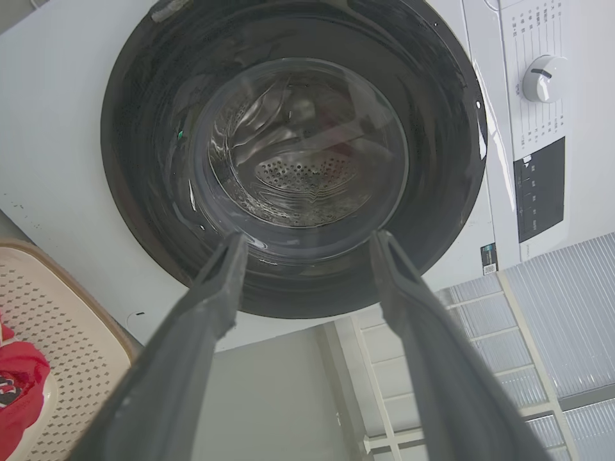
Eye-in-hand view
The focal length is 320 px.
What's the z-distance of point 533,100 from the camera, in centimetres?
38.8 cm
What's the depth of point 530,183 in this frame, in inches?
18.2 in
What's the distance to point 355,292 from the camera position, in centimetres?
52.5 cm
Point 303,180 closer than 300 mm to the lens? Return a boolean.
false
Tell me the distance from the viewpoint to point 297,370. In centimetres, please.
140.3 cm
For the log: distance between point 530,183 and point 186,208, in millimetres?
516 mm
